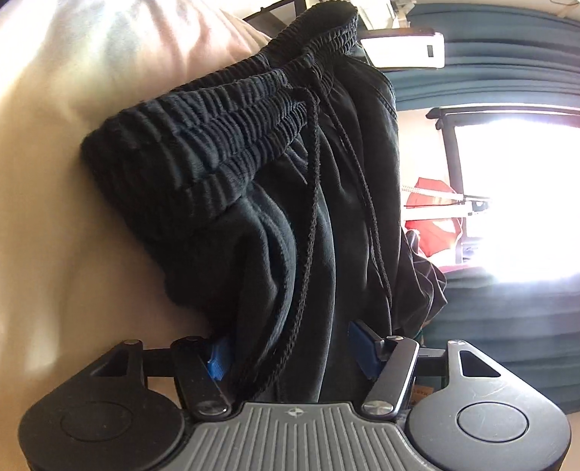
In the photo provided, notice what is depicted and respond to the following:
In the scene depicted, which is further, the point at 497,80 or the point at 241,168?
the point at 497,80

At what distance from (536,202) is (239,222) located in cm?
216.5

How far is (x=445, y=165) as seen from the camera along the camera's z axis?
1579 mm

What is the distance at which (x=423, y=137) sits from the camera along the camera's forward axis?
1593 mm

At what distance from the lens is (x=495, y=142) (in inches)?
58.42

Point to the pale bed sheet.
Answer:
(46, 182)

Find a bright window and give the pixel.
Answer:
(528, 198)

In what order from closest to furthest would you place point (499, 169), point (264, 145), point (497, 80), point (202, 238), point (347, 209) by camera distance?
point (202, 238)
point (264, 145)
point (347, 209)
point (497, 80)
point (499, 169)

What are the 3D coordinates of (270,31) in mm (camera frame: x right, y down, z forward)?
(-127, -1306, 1472)

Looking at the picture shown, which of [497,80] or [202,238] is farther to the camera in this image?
[497,80]

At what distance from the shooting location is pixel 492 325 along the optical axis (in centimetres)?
150.7

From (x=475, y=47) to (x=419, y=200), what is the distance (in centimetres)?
116.5

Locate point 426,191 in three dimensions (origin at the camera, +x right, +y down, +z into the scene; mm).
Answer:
(684, -231, 1316)

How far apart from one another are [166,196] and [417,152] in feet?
6.02

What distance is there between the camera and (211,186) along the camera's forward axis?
9.7cm

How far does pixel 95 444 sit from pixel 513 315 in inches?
83.32

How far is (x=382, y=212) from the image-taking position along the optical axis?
264mm

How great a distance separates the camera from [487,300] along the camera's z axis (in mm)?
1506

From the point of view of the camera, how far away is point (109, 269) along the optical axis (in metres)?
0.10
